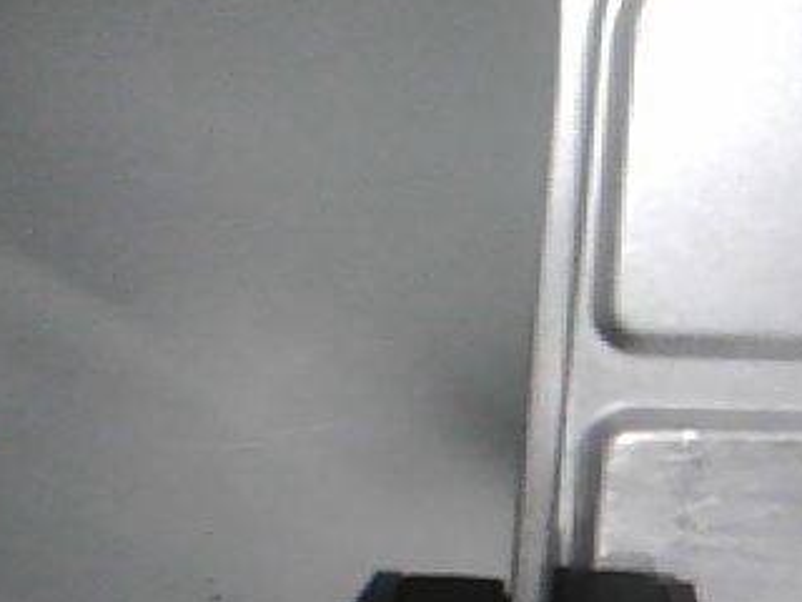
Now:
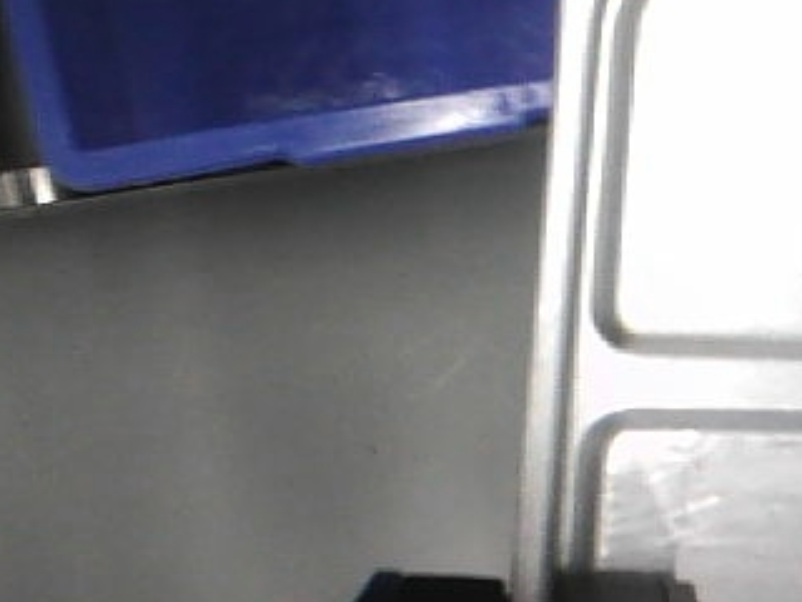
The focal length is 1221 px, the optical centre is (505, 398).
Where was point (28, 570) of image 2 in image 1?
[27, 570]
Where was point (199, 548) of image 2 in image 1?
[198, 547]
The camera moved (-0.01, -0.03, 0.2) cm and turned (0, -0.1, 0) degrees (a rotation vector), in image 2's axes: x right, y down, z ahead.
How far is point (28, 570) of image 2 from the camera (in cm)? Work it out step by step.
In image 1: (27, 570)
Lens distortion: small
Corrected for the turn = (27, 570) rotated by (0, 0.1, 0) degrees = (29, 570)
Disparity in x = 29 − 28 = 1 px, too small to triangulate
Estimated depth ≈ 94.8 cm
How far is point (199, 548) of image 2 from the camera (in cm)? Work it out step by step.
In image 1: (198, 547)
Lens distortion: small
Corrected for the turn = (198, 547) rotated by (0, 0.1, 0) degrees = (200, 547)
Disparity in x = 200 − 199 = 1 px, too small to triangulate
Estimated depth ≈ 95.3 cm
